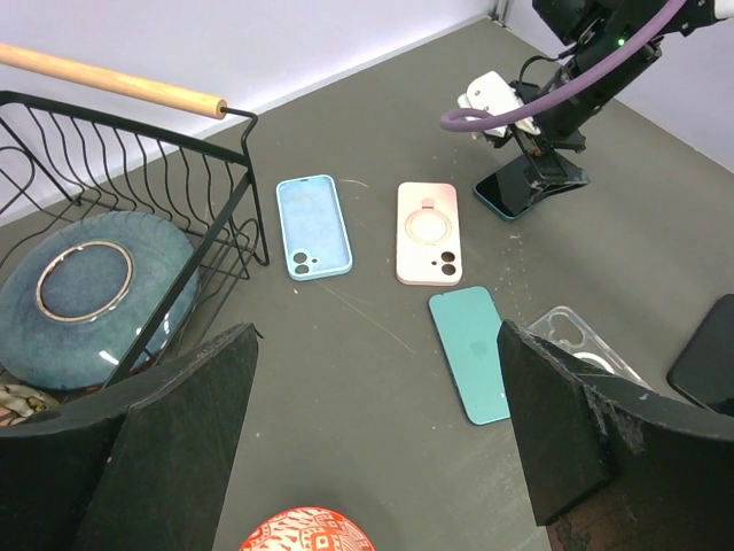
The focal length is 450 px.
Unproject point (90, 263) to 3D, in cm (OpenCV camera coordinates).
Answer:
(-29.0, -1.3, 45.5)

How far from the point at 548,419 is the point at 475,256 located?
0.45 metres

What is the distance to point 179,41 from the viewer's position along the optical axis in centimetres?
57.4

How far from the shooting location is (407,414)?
43.8 cm

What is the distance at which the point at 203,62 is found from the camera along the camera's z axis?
61.0 centimetres

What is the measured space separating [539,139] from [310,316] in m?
0.30

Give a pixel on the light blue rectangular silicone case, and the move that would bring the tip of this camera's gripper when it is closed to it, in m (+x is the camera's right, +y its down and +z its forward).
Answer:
(313,226), offset (-0.075, -0.081, 0.409)

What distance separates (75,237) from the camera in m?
0.48

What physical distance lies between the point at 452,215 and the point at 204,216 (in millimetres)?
314

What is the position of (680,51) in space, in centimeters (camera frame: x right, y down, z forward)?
(44.0, -32.1, 63.3)

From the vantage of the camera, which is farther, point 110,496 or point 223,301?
point 223,301

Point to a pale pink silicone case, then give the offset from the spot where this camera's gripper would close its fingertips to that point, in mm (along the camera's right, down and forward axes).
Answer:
(428, 233), offset (66, -71, 396)

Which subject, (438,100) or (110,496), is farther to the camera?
(438,100)

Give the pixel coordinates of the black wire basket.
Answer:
(218,218)

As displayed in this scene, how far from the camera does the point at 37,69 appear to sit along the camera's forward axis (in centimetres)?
41.6

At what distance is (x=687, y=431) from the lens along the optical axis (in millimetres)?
61

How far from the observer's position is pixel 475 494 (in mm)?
401

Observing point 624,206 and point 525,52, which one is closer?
point 624,206

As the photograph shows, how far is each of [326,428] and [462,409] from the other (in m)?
0.14

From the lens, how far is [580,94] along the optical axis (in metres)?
0.42
